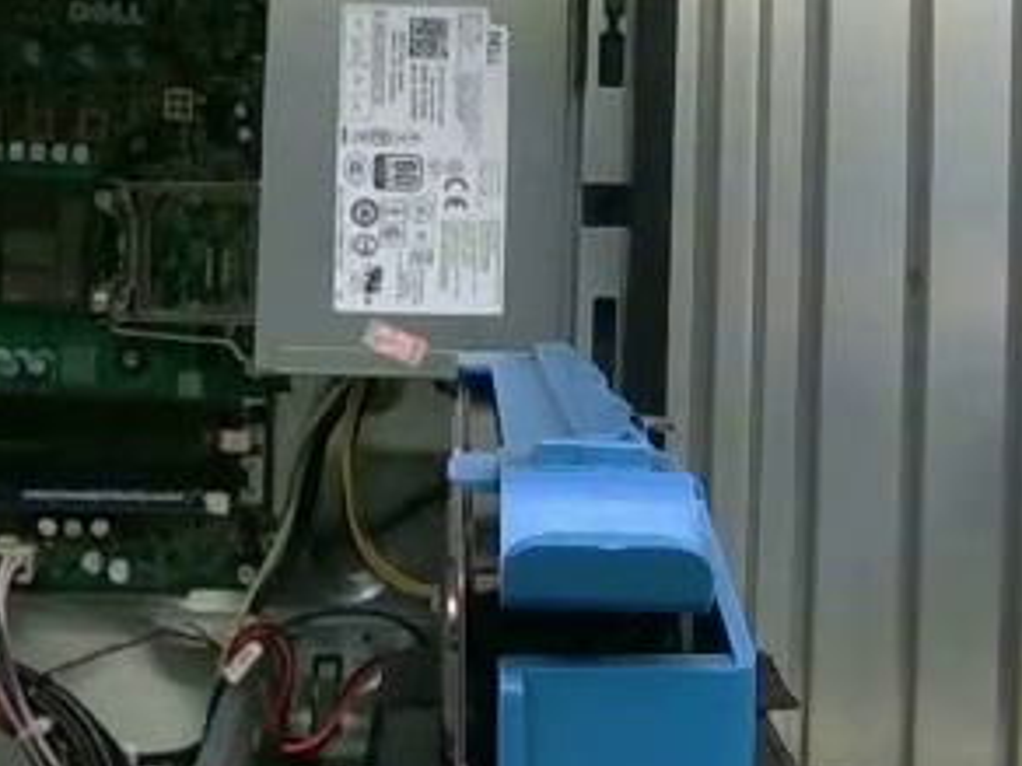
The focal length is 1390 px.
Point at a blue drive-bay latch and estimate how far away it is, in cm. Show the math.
Pixel: (631, 750)
Edge pixels: (499, 682), (753, 659)
Span in pixels = √((753 − 499)² + (682 − 659)²) = 255 px
Actual span ≈ 2.1 cm
Depth = focal length × actual span ÷ span in pixels = 1390 × 2.1 ÷ 255 = 11.4 cm
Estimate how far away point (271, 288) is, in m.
0.35
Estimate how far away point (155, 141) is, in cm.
48.6
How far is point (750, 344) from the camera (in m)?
0.52
